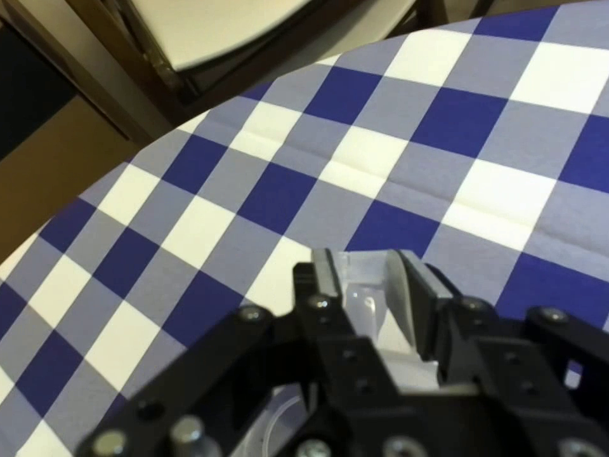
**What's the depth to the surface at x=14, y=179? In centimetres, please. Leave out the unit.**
84.3

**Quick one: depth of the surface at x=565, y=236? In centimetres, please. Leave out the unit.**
23.6

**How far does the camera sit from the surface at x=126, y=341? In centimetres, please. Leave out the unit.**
30.4

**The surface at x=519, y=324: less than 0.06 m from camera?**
Nope.

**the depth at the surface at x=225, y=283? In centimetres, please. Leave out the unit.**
29.7

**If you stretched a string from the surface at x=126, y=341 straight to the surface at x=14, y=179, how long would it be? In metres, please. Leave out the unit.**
0.706

